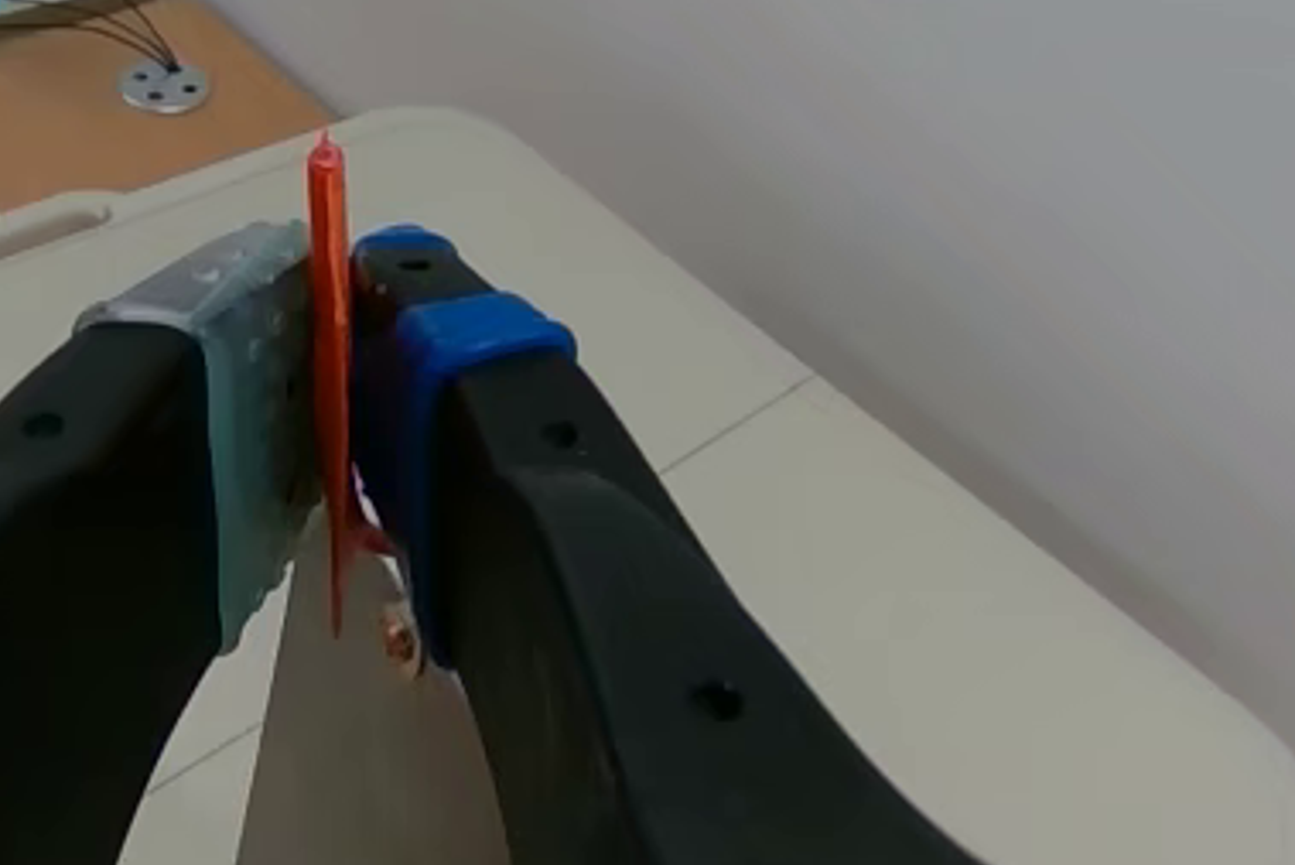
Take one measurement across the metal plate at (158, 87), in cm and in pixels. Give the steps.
Physical span ≈ 7.2 cm
Edge pixels: (120, 84), (208, 93)
Apparent span = √((208 − 120)² + (93 − 84)²) = 88 px
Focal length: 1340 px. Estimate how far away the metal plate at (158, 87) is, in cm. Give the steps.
Distance = focal length × physical span / apparent span = 1340 × 7.2 / 88 = 109.6 cm
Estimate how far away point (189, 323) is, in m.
0.104
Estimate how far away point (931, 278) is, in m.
0.737
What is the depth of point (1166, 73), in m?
0.605
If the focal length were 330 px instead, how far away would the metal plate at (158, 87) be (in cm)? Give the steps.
Distance = focal length × physical span / apparent span = 330 × 7.2 / 88 = 27.0 cm
